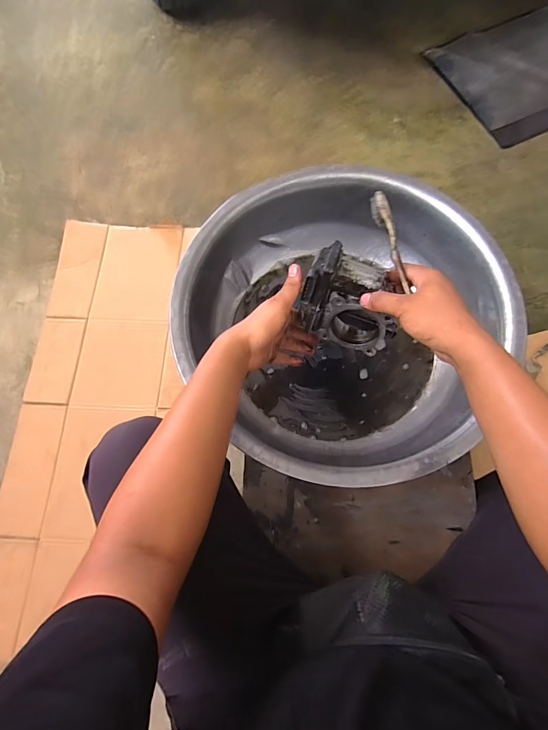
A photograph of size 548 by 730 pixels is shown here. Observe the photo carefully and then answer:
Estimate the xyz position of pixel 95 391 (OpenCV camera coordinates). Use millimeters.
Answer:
(-512, 76, 1045)

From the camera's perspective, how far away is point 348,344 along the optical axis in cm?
51.6

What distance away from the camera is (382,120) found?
4.243 ft

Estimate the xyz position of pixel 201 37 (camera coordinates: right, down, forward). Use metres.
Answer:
(-0.277, -1.261, 1.405)

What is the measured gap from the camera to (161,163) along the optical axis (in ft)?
4.122

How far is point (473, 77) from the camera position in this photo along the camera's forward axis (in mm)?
1359

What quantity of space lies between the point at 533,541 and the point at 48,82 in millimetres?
1884

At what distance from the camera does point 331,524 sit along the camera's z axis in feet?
1.936

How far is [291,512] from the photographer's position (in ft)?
1.945

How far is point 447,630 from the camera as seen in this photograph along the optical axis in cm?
36.7

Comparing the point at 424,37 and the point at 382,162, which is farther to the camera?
the point at 424,37

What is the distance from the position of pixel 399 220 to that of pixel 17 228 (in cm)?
118.8

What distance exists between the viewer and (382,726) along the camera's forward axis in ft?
0.855

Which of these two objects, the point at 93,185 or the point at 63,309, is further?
the point at 93,185

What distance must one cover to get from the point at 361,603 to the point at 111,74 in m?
1.801

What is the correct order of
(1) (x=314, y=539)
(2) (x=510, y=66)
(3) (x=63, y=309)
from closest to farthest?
1. (1) (x=314, y=539)
2. (3) (x=63, y=309)
3. (2) (x=510, y=66)

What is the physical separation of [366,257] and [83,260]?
89.0 centimetres

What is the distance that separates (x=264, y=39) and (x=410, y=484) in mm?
1673

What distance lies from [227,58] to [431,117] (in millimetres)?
787

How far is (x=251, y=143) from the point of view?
4.176 ft

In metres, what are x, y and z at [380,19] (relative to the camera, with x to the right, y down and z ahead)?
(0.423, -1.377, 1.456)

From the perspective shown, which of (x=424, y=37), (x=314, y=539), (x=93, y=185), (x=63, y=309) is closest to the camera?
(x=314, y=539)

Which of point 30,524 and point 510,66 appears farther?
point 510,66
